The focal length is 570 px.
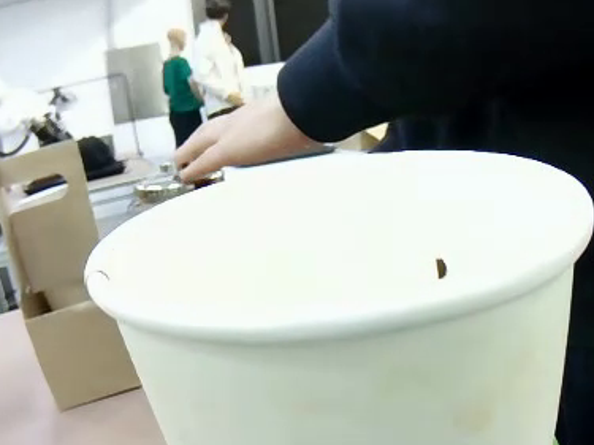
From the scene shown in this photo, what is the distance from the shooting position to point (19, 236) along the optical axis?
51.8cm

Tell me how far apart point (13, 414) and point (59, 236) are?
0.176 meters

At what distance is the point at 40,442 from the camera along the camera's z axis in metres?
0.426

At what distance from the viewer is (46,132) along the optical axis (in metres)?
2.050

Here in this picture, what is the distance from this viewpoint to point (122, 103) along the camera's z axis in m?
6.075

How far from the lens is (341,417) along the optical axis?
0.207 feet

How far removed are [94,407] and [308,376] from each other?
476 millimetres

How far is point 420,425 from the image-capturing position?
0.064 metres

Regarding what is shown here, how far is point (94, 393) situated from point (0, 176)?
0.715 ft

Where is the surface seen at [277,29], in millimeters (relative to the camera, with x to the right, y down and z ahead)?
(-240, -2219, 6390)

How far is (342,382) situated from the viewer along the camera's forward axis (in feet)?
0.201

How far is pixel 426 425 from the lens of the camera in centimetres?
6.4

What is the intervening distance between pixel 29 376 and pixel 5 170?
0.219m

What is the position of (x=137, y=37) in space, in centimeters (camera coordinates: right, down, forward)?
(-178.0, -207.2, 604.4)

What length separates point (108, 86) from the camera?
600.5cm

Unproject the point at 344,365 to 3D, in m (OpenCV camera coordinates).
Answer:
(0.005, 0.015, 0.061)
